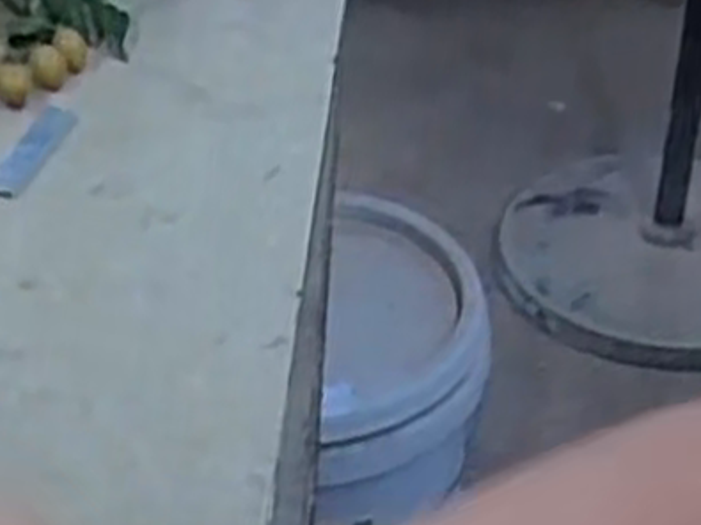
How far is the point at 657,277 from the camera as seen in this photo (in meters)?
1.754

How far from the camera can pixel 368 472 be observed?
3.623ft

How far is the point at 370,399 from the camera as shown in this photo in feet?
3.538

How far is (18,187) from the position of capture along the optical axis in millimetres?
744

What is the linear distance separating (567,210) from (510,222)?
0.096m

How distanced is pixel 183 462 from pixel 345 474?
1.730 feet

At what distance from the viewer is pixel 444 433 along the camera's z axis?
111.7 centimetres

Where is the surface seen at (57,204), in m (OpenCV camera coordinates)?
(-0.154, -0.030, 0.737)

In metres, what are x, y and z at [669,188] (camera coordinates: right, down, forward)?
(0.409, -0.094, 1.810)

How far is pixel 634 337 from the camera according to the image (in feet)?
5.524

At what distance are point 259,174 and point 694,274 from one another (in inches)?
43.91

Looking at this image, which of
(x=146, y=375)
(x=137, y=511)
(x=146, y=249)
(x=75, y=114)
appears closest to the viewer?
(x=137, y=511)

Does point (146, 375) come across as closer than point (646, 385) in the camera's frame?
Yes

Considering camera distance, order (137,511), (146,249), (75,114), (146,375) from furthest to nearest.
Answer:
1. (75,114)
2. (146,249)
3. (146,375)
4. (137,511)

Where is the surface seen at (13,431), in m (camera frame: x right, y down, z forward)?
(-0.147, 0.074, 0.607)

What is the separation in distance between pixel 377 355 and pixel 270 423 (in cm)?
49.6

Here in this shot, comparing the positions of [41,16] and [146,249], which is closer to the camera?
[146,249]

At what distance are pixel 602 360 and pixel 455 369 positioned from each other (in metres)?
0.570

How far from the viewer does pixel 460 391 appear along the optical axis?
1.121 metres

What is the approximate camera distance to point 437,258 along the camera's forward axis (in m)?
1.198

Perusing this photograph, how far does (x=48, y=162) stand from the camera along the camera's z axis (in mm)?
761

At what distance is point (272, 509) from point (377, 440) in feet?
1.691
